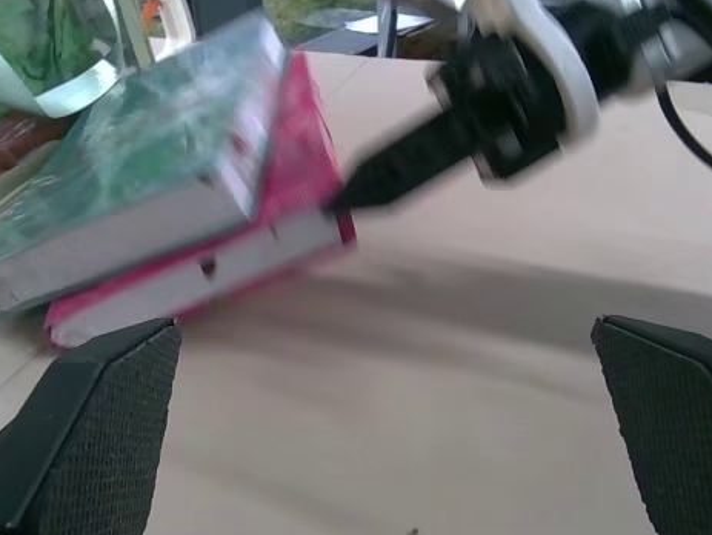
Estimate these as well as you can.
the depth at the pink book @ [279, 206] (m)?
0.270 metres
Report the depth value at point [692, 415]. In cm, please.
7.5 centimetres
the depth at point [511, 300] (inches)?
12.5 inches
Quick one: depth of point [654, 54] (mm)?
232 millimetres
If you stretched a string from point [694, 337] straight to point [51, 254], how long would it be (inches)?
10.2 inches
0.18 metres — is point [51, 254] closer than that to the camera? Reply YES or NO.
NO
